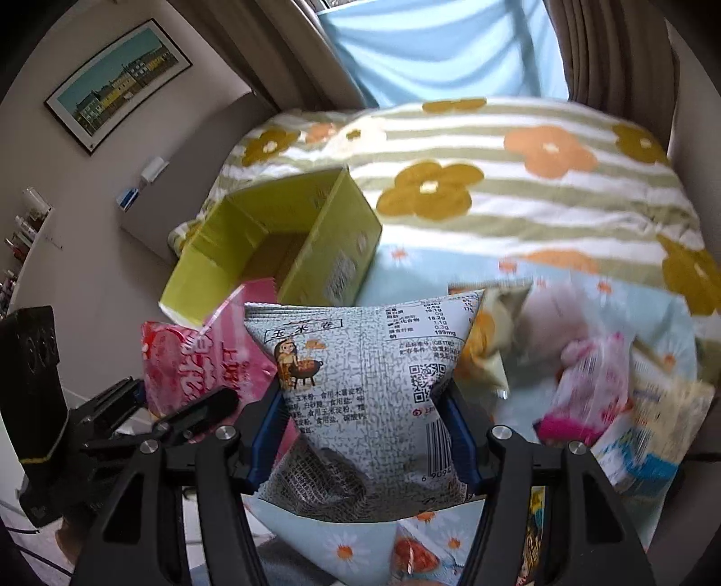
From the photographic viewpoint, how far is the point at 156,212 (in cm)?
91.3

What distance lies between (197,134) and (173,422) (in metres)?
1.443

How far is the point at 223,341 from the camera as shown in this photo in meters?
0.149

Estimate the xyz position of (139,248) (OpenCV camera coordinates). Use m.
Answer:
(-0.979, -0.260, 0.906)

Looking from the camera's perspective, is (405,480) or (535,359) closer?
(405,480)

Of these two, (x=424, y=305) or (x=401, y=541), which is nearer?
(x=424, y=305)

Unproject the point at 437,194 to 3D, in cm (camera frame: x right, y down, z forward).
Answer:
(18.5, -27.3, 61.2)

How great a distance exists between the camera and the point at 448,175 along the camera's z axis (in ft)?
2.064

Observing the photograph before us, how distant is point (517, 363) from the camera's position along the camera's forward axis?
22.5 centimetres

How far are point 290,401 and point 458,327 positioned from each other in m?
0.066

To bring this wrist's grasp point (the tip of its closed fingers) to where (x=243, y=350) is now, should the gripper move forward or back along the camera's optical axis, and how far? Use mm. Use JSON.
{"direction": "forward", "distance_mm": 26}

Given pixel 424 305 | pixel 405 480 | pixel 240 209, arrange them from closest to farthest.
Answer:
1. pixel 405 480
2. pixel 424 305
3. pixel 240 209

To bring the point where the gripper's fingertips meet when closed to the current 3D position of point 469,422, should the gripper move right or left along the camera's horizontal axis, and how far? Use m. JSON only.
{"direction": "right", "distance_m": 0.033}

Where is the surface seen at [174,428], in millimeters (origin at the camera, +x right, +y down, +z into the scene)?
(-89, 58, 100)

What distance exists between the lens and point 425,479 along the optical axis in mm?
77

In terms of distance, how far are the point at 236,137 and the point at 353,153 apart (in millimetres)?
767

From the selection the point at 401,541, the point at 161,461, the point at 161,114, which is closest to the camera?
the point at 161,461

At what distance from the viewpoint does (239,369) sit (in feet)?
0.491

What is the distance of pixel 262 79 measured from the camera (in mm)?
1024

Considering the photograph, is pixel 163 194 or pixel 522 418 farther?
pixel 163 194

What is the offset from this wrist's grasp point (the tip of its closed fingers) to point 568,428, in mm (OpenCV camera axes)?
(156, 56, 20)

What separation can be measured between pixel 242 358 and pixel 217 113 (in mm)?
1510

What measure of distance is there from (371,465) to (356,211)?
0.272 meters

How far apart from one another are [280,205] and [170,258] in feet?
3.119

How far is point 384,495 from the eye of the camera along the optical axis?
79 mm

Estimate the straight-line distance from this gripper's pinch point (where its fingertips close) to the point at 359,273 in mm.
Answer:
213

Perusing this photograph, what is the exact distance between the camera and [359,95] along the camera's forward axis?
112.8cm
